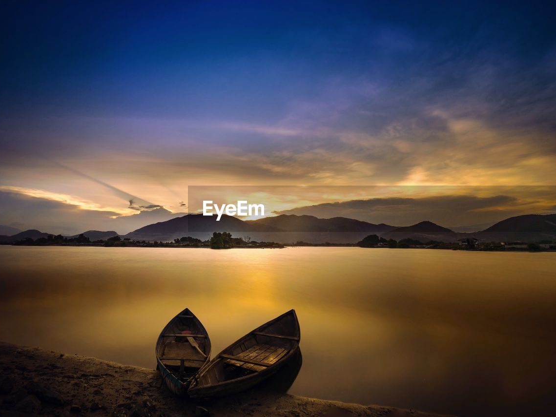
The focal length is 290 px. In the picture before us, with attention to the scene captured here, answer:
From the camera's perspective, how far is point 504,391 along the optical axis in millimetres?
7481

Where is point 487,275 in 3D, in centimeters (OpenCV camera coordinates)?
(2489, 805, 3405)

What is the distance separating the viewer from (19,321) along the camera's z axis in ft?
43.6

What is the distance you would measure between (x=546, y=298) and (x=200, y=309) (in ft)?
78.1

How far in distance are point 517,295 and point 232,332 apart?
22.0m

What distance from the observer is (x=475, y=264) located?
48309 millimetres

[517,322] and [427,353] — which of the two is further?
[517,322]

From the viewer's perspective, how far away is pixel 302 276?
34.4m

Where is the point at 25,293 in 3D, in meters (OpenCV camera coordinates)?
(-17.73, 6.02, 20.54)

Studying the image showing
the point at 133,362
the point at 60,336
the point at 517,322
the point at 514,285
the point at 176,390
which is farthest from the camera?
the point at 514,285

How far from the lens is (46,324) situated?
1291 centimetres

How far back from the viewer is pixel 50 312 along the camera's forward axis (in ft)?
50.0

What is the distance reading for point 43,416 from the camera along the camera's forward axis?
546 cm

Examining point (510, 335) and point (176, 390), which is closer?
point (176, 390)

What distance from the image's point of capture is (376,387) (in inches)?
301

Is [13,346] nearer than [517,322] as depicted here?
Yes

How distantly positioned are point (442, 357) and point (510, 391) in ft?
8.06

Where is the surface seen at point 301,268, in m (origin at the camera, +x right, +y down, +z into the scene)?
(3.64, 9.20, 43.67)

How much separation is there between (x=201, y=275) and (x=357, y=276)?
1828 centimetres

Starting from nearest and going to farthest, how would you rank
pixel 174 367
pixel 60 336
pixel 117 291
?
pixel 174 367, pixel 60 336, pixel 117 291

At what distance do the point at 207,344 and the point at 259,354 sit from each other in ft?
6.00

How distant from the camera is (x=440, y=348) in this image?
424 inches

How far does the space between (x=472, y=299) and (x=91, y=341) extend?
23.1 m
